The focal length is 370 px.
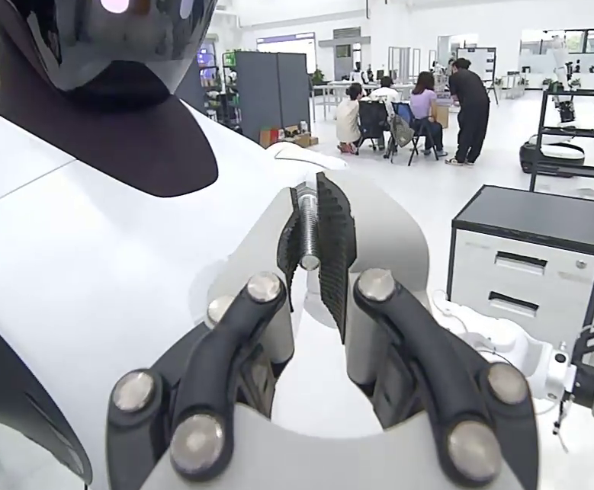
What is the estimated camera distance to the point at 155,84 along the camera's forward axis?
0.299 m

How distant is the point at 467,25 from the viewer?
233.29 inches

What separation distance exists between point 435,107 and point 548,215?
404.7 cm

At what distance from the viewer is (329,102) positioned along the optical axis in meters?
6.245

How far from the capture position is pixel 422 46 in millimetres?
6335

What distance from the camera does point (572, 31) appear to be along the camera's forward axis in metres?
5.026

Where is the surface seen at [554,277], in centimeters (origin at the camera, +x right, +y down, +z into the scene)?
(66.0, 9.2, 88.7)

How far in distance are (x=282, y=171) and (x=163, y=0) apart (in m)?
0.183

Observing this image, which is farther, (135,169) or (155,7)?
(135,169)

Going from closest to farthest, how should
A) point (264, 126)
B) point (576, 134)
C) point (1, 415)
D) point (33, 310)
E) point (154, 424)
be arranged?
point (154, 424) < point (33, 310) < point (1, 415) < point (576, 134) < point (264, 126)

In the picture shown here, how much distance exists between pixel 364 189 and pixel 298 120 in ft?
15.050

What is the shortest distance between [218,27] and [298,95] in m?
2.847

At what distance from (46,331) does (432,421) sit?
0.248 meters

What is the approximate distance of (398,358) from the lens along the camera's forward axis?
0.267 ft

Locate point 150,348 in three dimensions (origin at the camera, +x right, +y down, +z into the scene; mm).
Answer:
(-96, 66, 263)

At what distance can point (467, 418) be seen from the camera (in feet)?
0.205

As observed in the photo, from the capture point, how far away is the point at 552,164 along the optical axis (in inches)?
118.77

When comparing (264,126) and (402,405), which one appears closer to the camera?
(402,405)

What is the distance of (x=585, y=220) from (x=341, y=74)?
20.365 ft

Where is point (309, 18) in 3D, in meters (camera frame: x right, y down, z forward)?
(0.132, -4.058, 6.148)

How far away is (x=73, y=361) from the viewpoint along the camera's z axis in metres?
0.248

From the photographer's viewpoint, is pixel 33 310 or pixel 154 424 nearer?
pixel 154 424

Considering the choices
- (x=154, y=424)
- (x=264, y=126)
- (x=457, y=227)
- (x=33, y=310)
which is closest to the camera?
(x=154, y=424)
